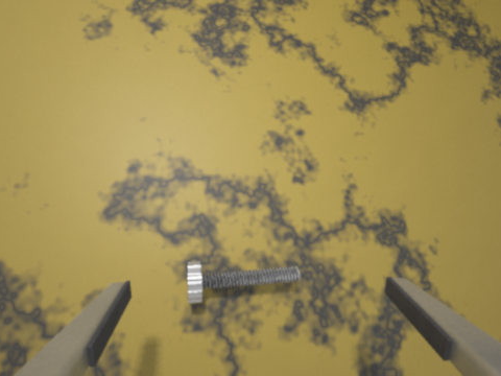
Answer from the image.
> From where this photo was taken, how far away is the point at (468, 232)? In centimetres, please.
The point at (468, 232) sits about 18.9 cm away.
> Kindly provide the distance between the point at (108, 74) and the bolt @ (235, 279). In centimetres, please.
14.4 cm
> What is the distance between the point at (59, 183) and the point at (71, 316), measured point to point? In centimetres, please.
I get 6.8 cm.
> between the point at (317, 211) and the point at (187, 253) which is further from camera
The point at (317, 211), it's more distant.
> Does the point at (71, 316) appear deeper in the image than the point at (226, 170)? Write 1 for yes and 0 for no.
0
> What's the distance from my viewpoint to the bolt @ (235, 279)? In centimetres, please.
Close to 13.8 cm.
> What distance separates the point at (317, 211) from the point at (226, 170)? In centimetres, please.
Just about 5.9 cm.
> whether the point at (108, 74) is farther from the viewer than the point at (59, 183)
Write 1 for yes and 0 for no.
1
